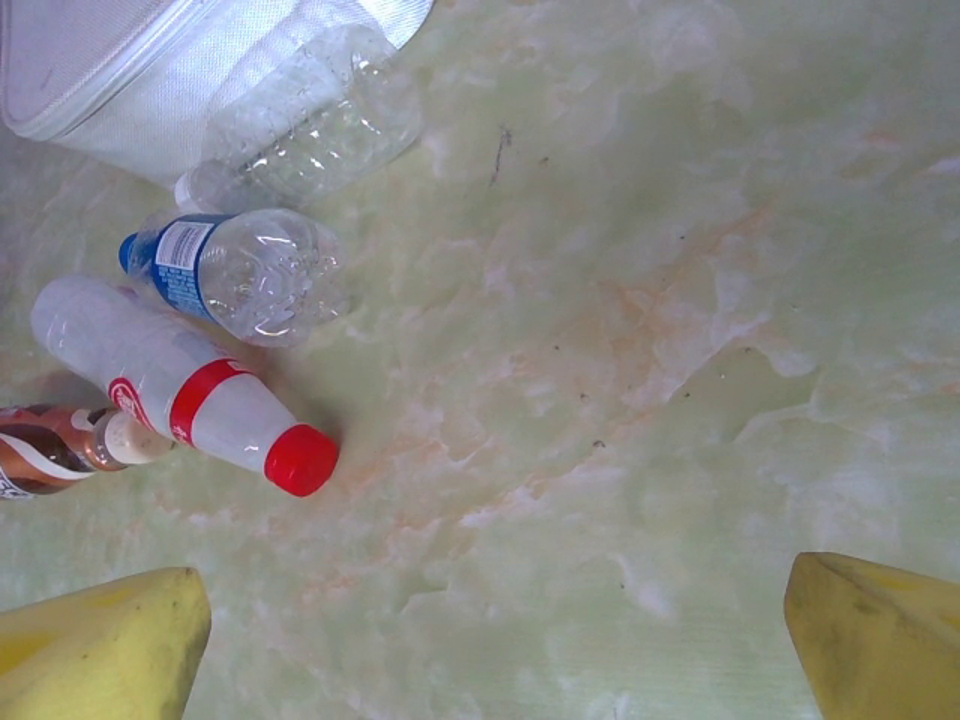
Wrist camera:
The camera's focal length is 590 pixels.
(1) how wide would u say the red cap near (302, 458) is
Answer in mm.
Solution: 30 mm
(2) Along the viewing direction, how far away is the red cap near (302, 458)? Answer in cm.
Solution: 26.0 cm
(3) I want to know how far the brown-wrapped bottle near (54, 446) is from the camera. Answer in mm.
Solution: 329 mm
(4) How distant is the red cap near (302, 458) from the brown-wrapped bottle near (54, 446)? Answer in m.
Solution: 0.177 m
